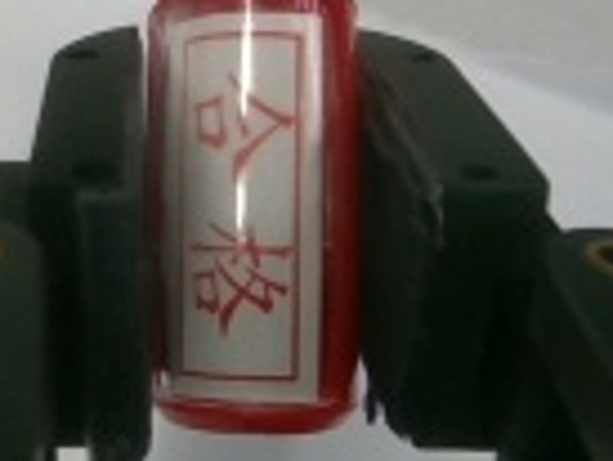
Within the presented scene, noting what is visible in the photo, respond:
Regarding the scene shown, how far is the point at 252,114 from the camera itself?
0.10 meters

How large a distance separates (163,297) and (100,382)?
1.5 cm

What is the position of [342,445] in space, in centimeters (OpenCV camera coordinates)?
(0.5, 3.6, 16.6)

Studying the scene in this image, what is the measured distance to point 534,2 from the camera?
194mm

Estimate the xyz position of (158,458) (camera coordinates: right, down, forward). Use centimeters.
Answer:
(-2.5, 3.8, 15.9)

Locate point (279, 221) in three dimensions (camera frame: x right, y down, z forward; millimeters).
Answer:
(-3, -1, 100)

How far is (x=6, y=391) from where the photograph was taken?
63mm

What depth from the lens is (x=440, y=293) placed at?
0.287 feet

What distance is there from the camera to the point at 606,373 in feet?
0.23

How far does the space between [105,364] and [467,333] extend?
33mm

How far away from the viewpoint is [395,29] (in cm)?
18.7

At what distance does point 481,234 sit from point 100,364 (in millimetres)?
35

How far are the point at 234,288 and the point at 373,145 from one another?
0.02 meters

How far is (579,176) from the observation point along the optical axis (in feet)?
0.61

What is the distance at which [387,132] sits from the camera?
98 millimetres

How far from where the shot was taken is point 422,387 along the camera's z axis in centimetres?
9.2

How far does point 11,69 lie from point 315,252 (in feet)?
0.30
